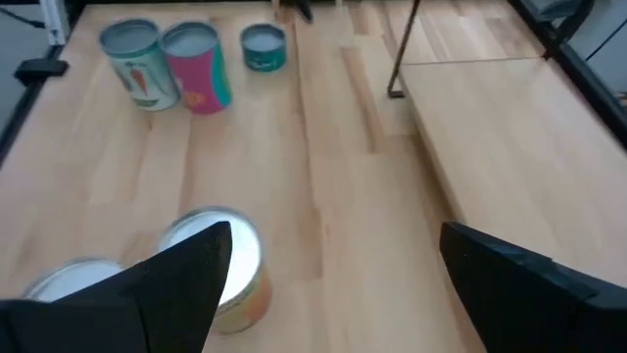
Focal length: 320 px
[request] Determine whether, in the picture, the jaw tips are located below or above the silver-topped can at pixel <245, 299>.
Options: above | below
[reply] above
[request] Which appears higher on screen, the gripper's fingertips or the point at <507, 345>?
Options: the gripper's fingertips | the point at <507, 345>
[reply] the gripper's fingertips
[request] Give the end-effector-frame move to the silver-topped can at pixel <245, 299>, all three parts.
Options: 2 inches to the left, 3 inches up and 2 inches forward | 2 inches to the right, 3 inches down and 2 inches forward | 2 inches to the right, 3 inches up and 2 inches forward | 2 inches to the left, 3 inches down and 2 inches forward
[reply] 2 inches to the left, 3 inches down and 2 inches forward
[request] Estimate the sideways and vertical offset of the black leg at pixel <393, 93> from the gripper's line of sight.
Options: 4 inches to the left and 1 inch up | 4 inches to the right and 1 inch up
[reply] 4 inches to the right and 1 inch up
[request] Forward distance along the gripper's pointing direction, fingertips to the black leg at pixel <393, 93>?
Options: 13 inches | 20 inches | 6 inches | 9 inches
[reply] 13 inches
